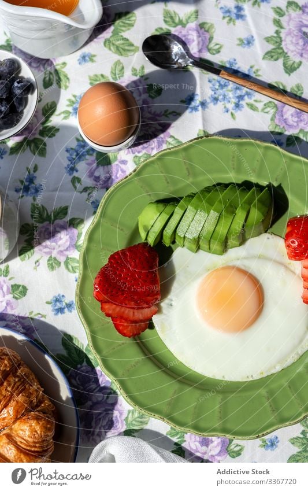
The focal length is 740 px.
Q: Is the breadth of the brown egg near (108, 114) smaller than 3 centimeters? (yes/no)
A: No
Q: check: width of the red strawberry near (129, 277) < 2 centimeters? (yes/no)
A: No
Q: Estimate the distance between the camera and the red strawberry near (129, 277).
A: Roughly 52.3 centimeters
